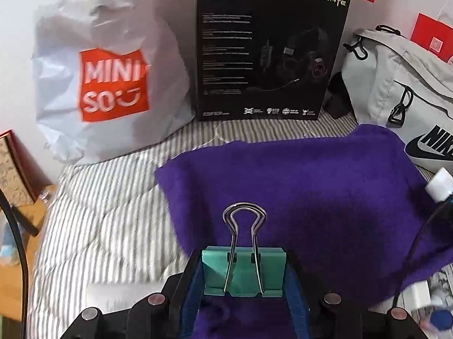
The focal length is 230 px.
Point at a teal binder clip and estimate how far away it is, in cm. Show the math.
Location: (239, 272)
Edges: (205, 249), (283, 249)
Size in the image = 283 - 205 = 78 px
Physical size ≈ 3.8 cm
Distance from the camera = focal length · physical size / size in the image = 230 · 3.8 / 78 = 11.2 cm
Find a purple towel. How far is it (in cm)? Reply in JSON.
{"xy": [349, 203], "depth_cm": 26.4}
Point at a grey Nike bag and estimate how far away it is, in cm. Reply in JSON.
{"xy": [393, 88], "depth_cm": 26.8}
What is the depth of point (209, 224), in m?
0.23
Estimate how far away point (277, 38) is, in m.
0.25
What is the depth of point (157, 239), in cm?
22.8
